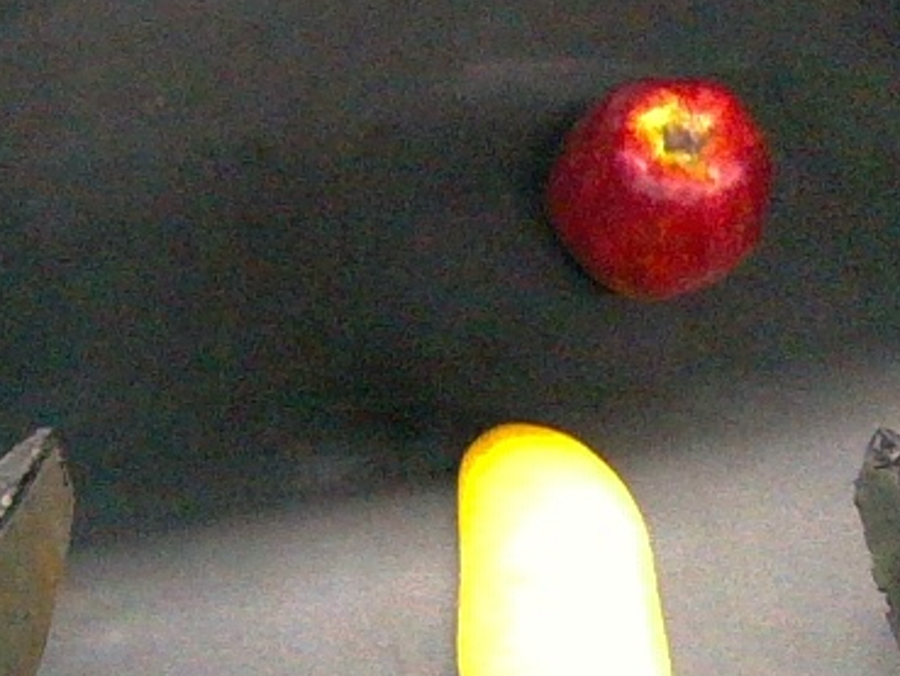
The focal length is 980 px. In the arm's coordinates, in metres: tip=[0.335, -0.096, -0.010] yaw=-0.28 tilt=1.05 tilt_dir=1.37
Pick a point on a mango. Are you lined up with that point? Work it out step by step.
Mango: at (564, 618)
Spot straight below the gripper: (480, 670)
Offset right in the picture ≈ 0.024 m
Offset up in the picture ≈ 0.013 m
Picture right, in the arm's axes = (cos(yaw), sin(yaw)) = (cos(-0.28), sin(-0.28)) = (0.961, -0.276)
Picture up, in the arm's axes = (-sin(yaw), cos(yaw)) = (0.276, 0.961)
Move = offset right * picture right + offset up * picture up = 0.024 * (0.961, -0.276) + 0.013 * (0.276, 0.961) = (0.027, 0.006) m
Target = tip + move = (0.335, -0.096) + (0.027, 0.006) = (0.362, -0.090) m
Distance to move = sqrt(0.027^2 + 0.006^2) = 0.028 m
Lined up (within 0.02 m)? 0.028 >= 0.02, so no
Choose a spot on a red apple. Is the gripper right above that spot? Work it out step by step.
Red apple: at (662, 184)
Spot straight below the gripper: (480, 670)
Offset right in the picture ≈ 0.064 m
Offset up in the picture ≈ 0.137 m
Picture right, in the arm's axes = (cos(yaw), sin(yaw)) = (cos(-0.28), sin(-0.28)) = (0.961, -0.276)
Picture up, in the arm's axes = (-sin(yaw), cos(yaw)) = (0.276, 0.961)
Move = offset right * picture right + offset up * picture up = 0.064 * (0.961, -0.276) + 0.137 * (0.276, 0.961) = (0.099, 0.114) m
Target = tip + move = (0.335, -0.096) + (0.099, 0.114) = (0.434, 0.018) m
Distance to move = sqrt(0.099^2 + 0.114^2) = 0.151 m
Lined up (within 0.02 m)? 0.151 >= 0.02, so no
